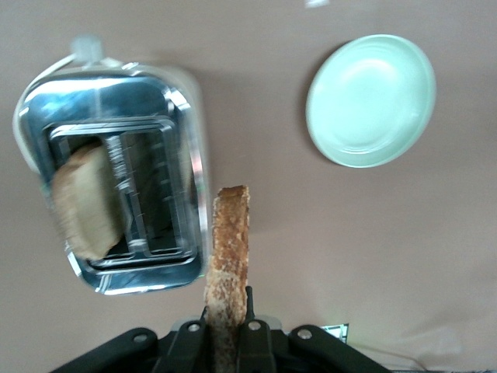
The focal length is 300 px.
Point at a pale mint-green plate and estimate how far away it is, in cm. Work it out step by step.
Position in the image: (373, 91)
Edges: (370, 36), (370, 166)
Size in the image = 166 − 36 = 130 px
Actual size ≈ 19.8 cm
Depth = focal length × actual size / size in the image = 300 × 19.8 / 130 = 45.7 cm
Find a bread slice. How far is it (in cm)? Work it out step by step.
Position in the image: (228, 264)
Edges: (206, 278), (246, 280)
Size in the image = √((246 − 206)² + (280 − 278)²) = 40 px
Actual size ≈ 1.7 cm
Depth = focal length × actual size / size in the image = 300 × 1.7 / 40 = 12.8 cm
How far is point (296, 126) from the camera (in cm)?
48.0
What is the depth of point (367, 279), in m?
0.630
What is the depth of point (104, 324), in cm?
59.3
